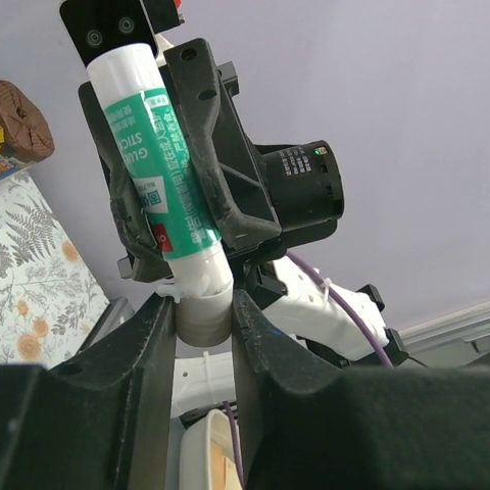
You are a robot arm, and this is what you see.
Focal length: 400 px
Question: Guess how far the small white cap at pixel 126,71 is from the lens.
Answer: 10.6 cm

Question: The small white cap at pixel 126,71, length end to end?
Answer: 1.9 cm

Question: For a two-finger grasp, how wide is the small white cap at pixel 126,71?
Answer: 1.2 cm

